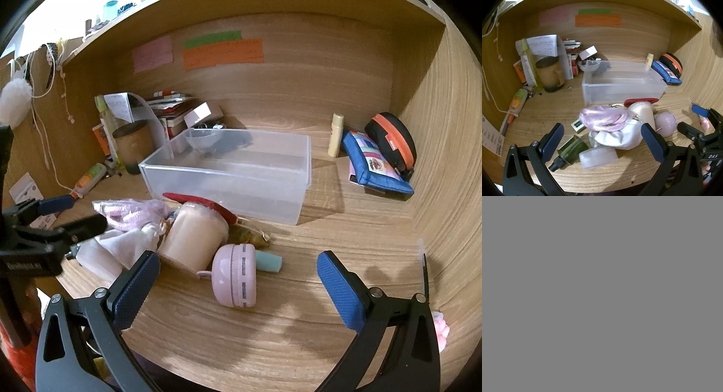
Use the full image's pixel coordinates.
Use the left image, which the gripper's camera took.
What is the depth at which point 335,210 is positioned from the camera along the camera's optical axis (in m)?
0.26

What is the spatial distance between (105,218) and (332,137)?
1.399ft

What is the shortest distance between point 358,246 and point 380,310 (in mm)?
189

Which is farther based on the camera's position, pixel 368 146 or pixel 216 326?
pixel 368 146

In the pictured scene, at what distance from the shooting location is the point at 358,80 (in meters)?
0.29

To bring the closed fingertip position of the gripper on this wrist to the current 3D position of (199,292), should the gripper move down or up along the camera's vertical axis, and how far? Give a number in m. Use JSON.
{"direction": "down", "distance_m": 0.064}

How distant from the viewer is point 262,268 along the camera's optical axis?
19.6 cm

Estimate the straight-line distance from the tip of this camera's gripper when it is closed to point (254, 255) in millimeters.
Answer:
28

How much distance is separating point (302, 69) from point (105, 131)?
0.49m

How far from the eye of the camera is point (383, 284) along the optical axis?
6.23 inches

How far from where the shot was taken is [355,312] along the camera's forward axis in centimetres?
5.8

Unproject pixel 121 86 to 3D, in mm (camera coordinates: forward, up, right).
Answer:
(435, 374, -382)

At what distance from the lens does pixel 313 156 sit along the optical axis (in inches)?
15.43

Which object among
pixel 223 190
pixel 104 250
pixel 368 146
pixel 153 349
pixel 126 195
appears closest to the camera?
pixel 153 349

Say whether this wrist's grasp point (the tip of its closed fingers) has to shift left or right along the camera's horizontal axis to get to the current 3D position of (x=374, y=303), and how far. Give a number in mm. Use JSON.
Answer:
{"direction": "right", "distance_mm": 56}

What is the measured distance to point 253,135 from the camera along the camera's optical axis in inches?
13.33

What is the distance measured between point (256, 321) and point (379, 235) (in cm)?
21.1

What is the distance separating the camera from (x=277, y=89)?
370mm

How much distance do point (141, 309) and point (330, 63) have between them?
21.29 inches

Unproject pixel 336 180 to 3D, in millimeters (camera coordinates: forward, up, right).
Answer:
(322, 40, 190)

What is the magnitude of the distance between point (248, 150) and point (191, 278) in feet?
0.86

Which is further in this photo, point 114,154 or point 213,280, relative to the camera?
point 114,154

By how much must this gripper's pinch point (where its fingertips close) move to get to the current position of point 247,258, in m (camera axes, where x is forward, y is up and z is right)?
(0.019, -0.011, 0.006)

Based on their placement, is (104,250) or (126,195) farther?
(126,195)

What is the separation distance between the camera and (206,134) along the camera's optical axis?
371 millimetres

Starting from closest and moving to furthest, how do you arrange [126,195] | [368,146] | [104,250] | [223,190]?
[104,250]
[223,190]
[368,146]
[126,195]

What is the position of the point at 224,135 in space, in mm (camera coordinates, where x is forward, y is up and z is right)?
(358, 132, -27)
